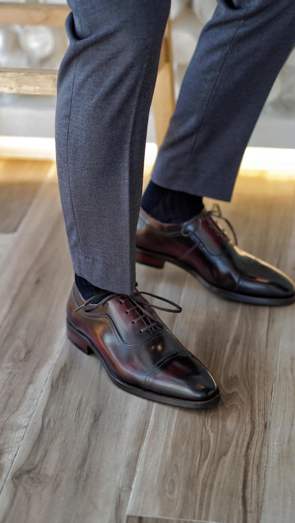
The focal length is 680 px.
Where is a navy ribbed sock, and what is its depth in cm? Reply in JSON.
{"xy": [170, 204], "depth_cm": 115.5}
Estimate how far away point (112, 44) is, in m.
0.81
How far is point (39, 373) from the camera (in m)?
1.02
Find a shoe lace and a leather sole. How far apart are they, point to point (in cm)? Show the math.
Shoe lace: pixel (135, 306), depth ~ 99.7 cm
Leather sole: pixel (126, 386), depth ~ 97.9 cm
Difference across the image ~ 11.4 cm
Depth difference = 99.7 - 97.9 = 1.8 cm
Distance = sqrt(difference across the image**2 + depth difference**2) = sqrt(11.4**2 + 1.8**2) = 11.5 cm
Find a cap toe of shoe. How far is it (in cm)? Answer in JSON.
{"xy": [183, 379], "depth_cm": 94.5}
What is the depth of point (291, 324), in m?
1.08
